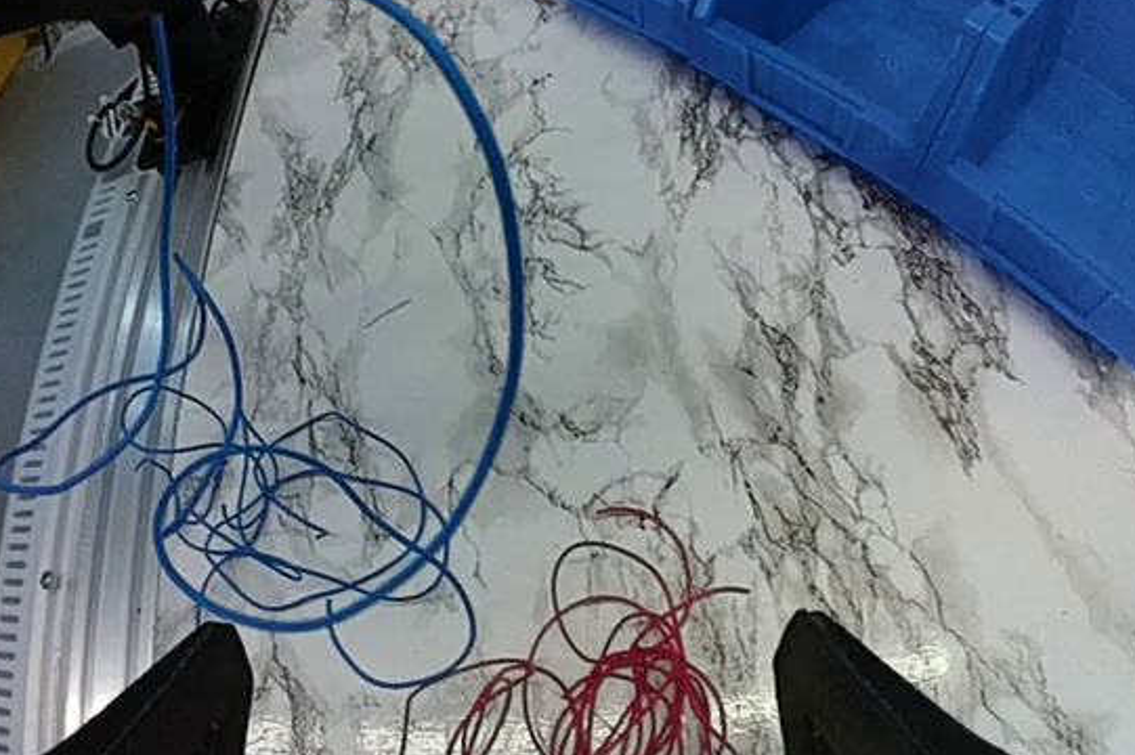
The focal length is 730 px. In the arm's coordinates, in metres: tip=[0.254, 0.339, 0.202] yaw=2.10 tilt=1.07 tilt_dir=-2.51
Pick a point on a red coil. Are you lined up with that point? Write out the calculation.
Red coil: pixel (664, 745)
Where the gripper would land, going straight down: (605, 713)
Error right in the image ≈ 0.023 m
Error up in the image ≈ -0.014 m
Image right, in the arm's axes = (cos(yaw), sin(yaw)) = (cos(2.10), sin(2.10)) = (-0.505, 0.863)
Image up, in the arm's axes = (-sin(yaw), cos(yaw)) = (-0.863, -0.505)
Move = error right * image right + error up * image up = 0.023 * (-0.505, 0.863) + (-0.014) * (-0.863, -0.505) = (0.000, 0.027) m
Goal = tip + move = (0.254, 0.339) + (0.000, 0.027) = (0.254, 0.366) m
Distance to move = sqrt(0.000^2 + 0.027^2) = 0.027 m
Lined up (within 0.02 m)? 0.027 >= 0.02, so no
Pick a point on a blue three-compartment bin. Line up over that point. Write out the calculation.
Blue three-compartment bin: pixel (968, 34)
Where the gripper would land, going straight down: (605, 713)
Error right in the image ≈ 0.197 m
Error up in the image ≈ 0.237 m
Image right, in the arm's axes = (cos(yaw), sin(yaw)) = (cos(2.10), sin(2.10)) = (-0.505, 0.863)
Image up, in the arm's axes = (-sin(yaw), cos(yaw)) = (-0.863, -0.505)
Move = error right * image right + error up * image up = 0.197 * (-0.505, 0.863) + 0.237 * (-0.863, -0.505) = (-0.304, 0.050) m
Goal = tip + move = (0.254, 0.339) + (-0.304, 0.050) = (-0.050, 0.389) m
Distance to move = sqrt((-0.304)^2 + 0.050^2) = 0.308 m
Lined up before moving (within 0.02 m)? 0.308 >= 0.02, so no
